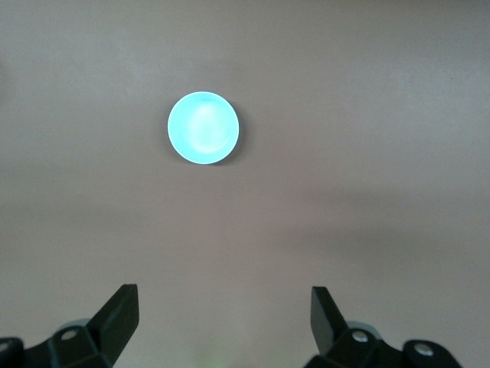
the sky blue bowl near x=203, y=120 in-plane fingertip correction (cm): left: 6.4, up: 13.2
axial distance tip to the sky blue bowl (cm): 38.9
